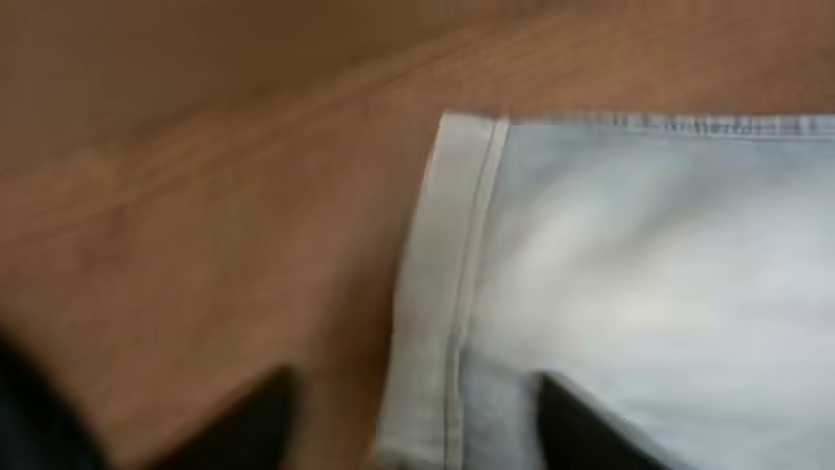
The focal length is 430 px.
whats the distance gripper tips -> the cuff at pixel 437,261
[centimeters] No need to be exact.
Looks like 14 centimeters.

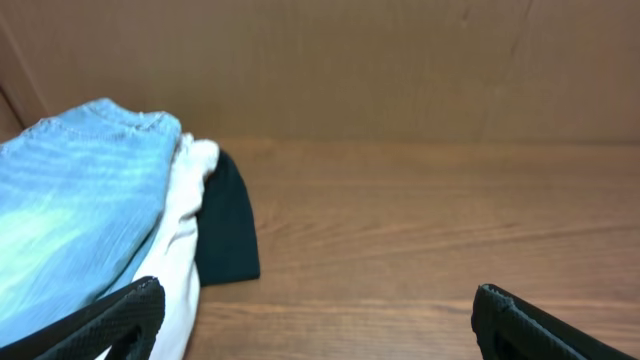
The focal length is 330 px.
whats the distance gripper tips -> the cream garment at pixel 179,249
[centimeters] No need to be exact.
Looks like 26 centimeters.

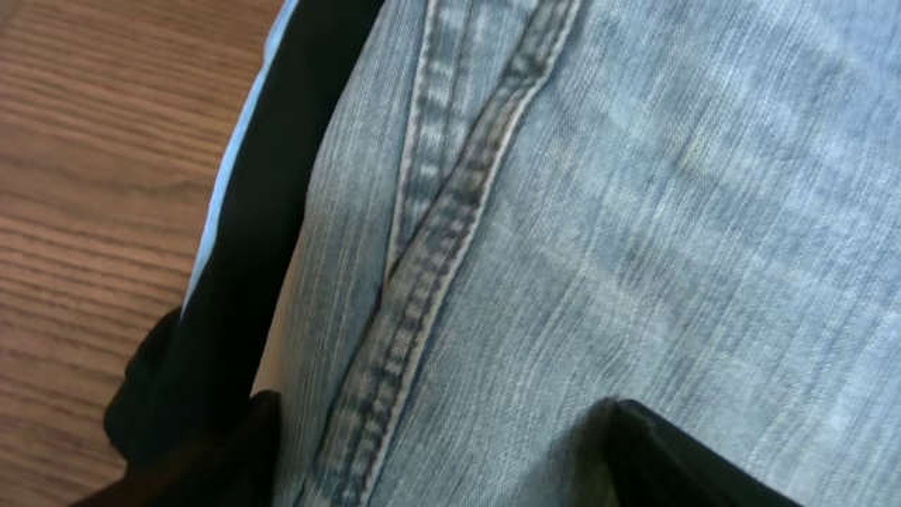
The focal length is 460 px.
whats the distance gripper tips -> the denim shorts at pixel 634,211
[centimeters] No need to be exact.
Looks like 6 centimeters.

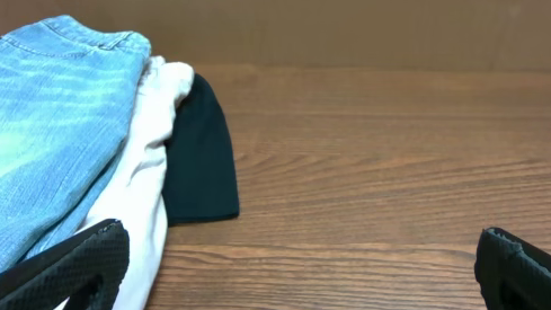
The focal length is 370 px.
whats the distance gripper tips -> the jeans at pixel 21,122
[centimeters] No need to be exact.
Looks like 35 centimeters.

